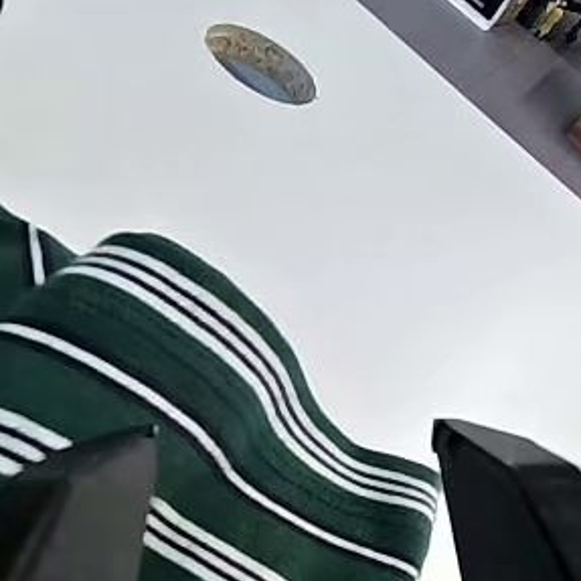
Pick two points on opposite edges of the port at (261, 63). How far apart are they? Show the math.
Real size ~ 5.5 cm
Opposite edges: (208, 32), (315, 96)
Size in pixels = sqrt((315 - 208)**2 + (96 - 32)**2) = 125 px
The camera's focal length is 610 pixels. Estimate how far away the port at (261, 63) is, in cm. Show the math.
Depth = focal length * real size / size in pixels = 610 * 5.5 / 125 = 26.8 cm
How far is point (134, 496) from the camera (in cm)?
8.3
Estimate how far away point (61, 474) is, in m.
0.074
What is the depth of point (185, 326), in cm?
12.4
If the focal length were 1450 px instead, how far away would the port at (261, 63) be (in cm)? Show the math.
Depth = focal length * real size / size in pixels = 1450 * 5.5 / 125 = 63.8 cm
